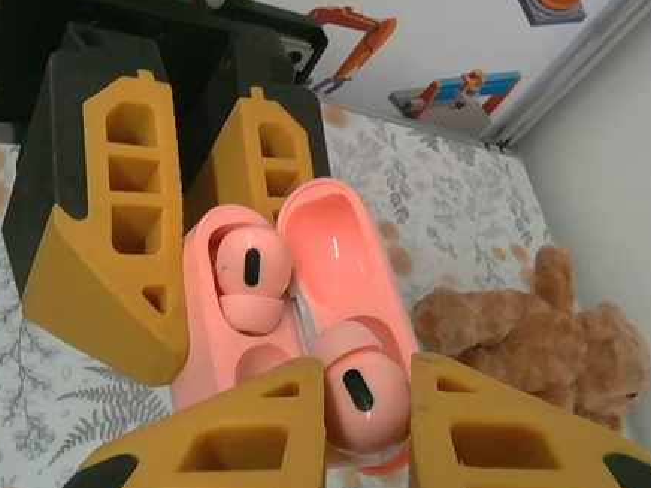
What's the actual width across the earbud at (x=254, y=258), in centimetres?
Around 1.4 centimeters

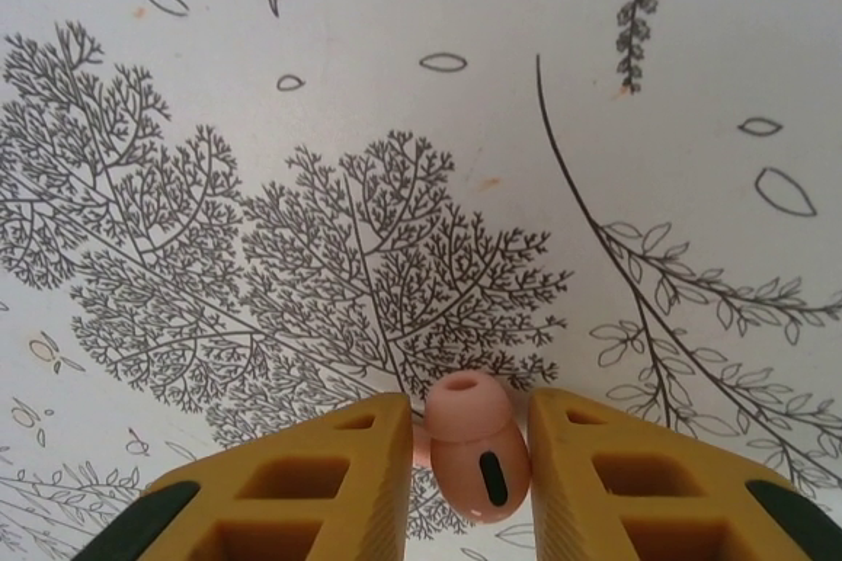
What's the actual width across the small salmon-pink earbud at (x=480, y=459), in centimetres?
Around 1.5 centimeters

